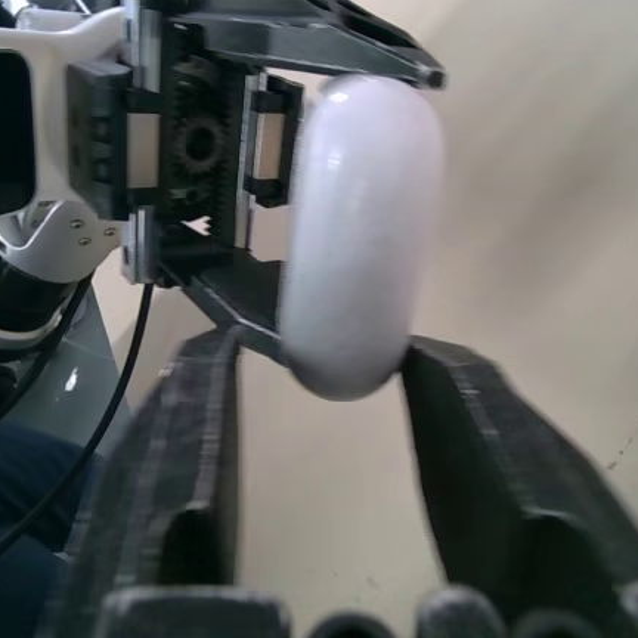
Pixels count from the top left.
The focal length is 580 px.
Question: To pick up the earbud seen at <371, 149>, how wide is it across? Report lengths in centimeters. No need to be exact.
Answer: 2 centimeters.

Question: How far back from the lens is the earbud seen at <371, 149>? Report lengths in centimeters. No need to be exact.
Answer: 8 centimeters.

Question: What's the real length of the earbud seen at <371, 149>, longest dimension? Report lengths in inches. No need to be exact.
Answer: 2 inches.

